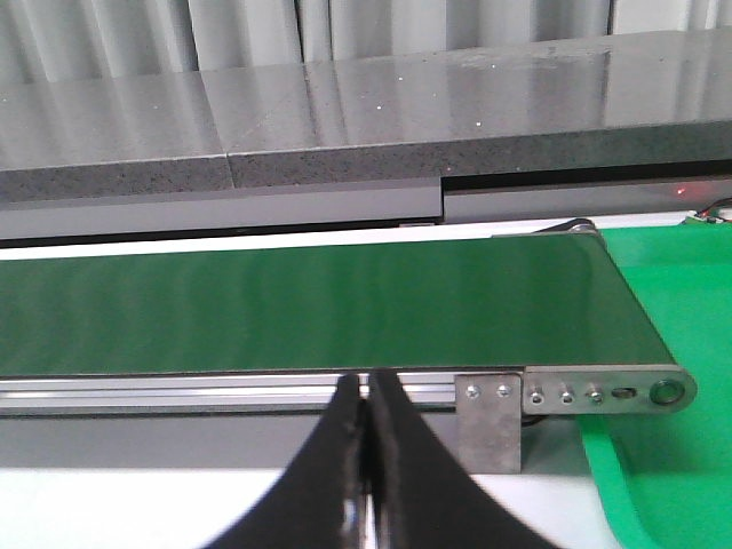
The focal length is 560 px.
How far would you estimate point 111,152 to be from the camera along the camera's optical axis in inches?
25.55

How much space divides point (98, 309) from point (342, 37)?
0.923m

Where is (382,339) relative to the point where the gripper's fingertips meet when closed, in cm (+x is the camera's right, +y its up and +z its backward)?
(0.6, -1.2, -20.5)

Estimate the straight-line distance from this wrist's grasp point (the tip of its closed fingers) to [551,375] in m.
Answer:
0.188

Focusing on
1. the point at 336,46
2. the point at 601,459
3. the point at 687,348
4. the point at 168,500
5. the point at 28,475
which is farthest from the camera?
the point at 336,46

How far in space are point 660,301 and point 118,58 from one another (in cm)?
117.4

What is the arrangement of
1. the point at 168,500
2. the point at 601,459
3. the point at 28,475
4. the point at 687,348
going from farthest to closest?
the point at 687,348 > the point at 28,475 > the point at 168,500 > the point at 601,459

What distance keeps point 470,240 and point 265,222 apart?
299 mm

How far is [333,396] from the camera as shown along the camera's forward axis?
0.101 metres

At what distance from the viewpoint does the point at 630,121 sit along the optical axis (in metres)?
0.554

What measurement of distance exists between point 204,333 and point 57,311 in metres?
0.119

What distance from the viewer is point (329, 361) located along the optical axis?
31.0 centimetres

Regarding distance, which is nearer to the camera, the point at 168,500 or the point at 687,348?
the point at 168,500

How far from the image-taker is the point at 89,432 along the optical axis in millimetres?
384

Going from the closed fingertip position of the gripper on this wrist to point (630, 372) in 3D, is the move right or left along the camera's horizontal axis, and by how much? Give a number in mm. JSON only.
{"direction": "right", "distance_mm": 126}

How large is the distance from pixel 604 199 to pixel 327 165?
29.2 cm

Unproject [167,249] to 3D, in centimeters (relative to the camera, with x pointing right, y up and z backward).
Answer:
(-22.7, 1.4, -63.0)

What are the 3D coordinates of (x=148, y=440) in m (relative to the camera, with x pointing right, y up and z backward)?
(-0.146, -0.117, -0.371)

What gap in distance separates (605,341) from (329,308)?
16.3 cm

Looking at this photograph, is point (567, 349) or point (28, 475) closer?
point (567, 349)

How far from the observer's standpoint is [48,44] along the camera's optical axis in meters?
1.193

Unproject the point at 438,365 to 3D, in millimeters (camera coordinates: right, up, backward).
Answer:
(36, -54, -296)

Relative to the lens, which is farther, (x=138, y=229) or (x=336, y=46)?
(x=336, y=46)

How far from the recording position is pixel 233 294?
38.5 cm

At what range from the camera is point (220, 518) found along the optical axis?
0.312 metres

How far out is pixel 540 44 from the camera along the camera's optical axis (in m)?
1.075

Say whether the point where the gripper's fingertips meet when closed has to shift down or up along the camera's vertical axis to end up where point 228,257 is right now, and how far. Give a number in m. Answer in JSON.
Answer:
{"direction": "up", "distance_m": 0.035}
